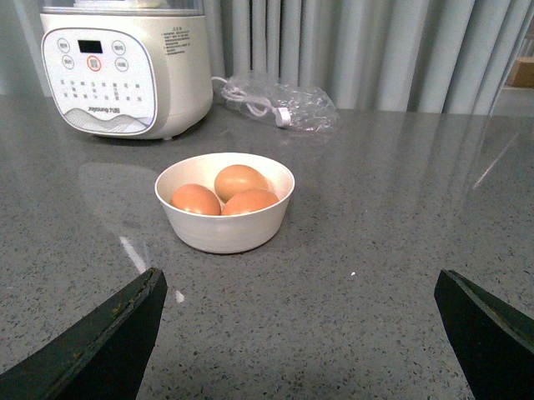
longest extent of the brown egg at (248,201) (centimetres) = 4.4
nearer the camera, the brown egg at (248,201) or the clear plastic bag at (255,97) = brown egg
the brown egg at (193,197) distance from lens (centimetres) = 26.8
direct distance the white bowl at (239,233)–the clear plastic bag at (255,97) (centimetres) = 42.4
